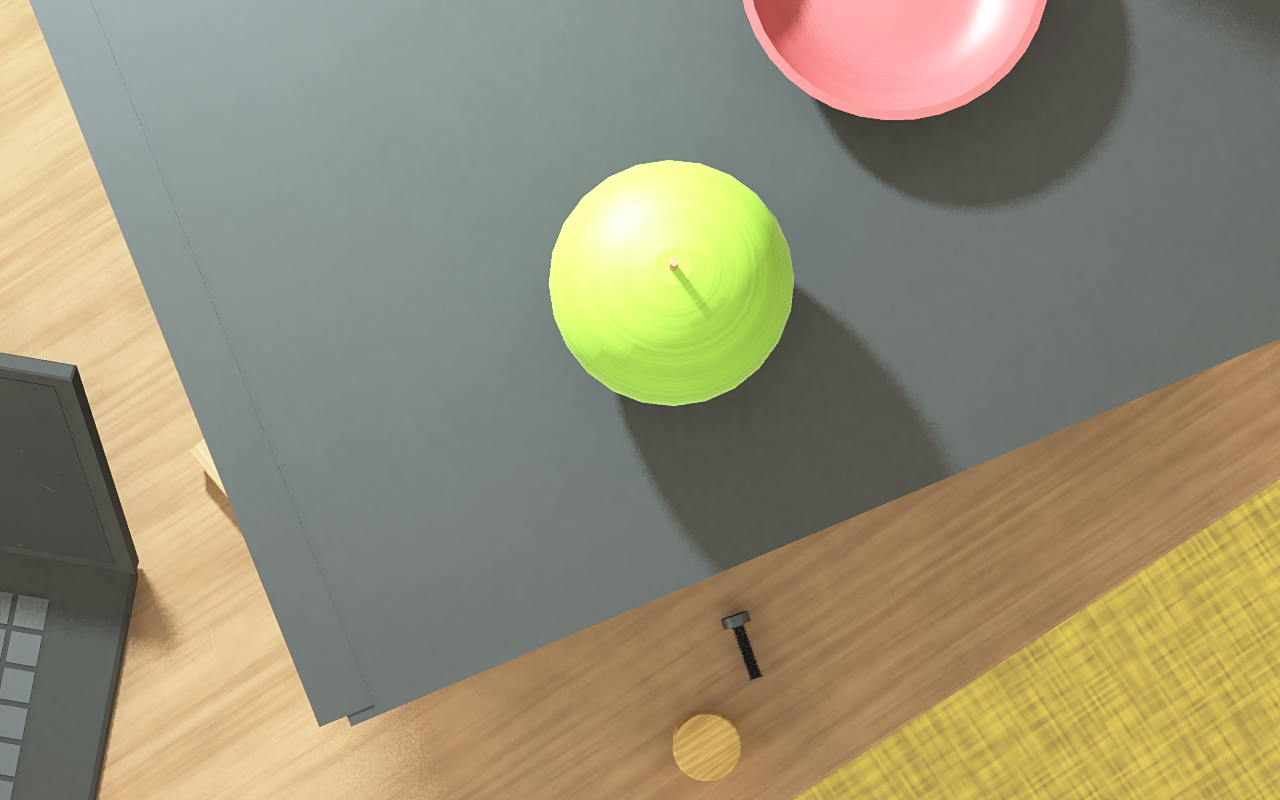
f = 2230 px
In this image, the depth of the cylinder @ [706, 745] is roughly 45 in.
As far as I can tell, the bolt @ [743, 641] is 46 in from the camera.
From the camera's viewpoint, the closer of the spot at [477, 118] and the spot at [26, 573] is the spot at [477, 118].
